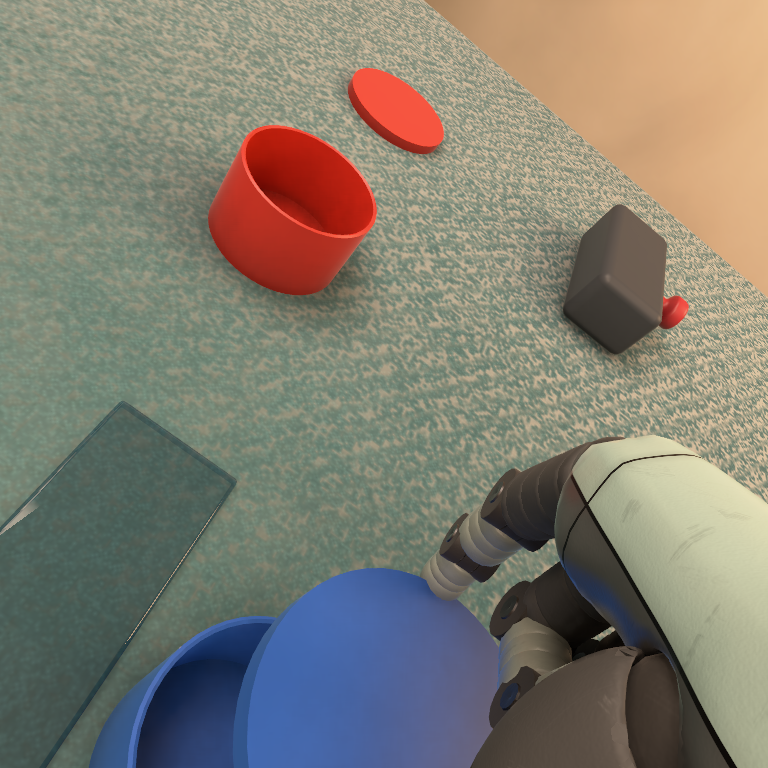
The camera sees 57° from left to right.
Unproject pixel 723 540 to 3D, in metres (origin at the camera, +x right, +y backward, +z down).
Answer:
(0.046, -0.096, 0.021)

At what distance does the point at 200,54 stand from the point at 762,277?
141.0 centimetres

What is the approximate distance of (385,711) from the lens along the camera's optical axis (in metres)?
0.177

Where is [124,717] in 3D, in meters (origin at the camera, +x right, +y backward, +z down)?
(-0.077, -0.207, 0.098)

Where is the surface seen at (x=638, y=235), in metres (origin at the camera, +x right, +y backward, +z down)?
(0.206, -0.569, -0.120)

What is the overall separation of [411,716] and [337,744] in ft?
0.076

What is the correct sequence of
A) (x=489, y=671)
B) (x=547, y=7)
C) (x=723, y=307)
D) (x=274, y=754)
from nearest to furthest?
(x=274, y=754)
(x=489, y=671)
(x=723, y=307)
(x=547, y=7)

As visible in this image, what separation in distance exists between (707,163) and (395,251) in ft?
3.937

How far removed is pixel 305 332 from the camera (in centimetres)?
37.9

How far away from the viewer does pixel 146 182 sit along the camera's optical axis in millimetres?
376

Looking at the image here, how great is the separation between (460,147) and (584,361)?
218mm

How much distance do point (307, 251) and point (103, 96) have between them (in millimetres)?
154

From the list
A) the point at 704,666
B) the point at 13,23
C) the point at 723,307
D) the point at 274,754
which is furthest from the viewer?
the point at 723,307

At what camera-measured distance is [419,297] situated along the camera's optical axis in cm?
45.1

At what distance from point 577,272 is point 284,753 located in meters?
0.468

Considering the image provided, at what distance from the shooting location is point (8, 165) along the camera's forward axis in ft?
1.094

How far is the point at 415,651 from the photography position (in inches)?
7.53

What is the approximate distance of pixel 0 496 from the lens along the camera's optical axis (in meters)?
0.252

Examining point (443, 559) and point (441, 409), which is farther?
point (441, 409)

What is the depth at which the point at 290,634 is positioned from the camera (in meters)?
0.174

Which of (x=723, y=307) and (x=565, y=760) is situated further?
(x=723, y=307)

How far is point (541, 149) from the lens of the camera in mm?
689

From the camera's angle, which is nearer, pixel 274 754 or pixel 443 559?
pixel 274 754
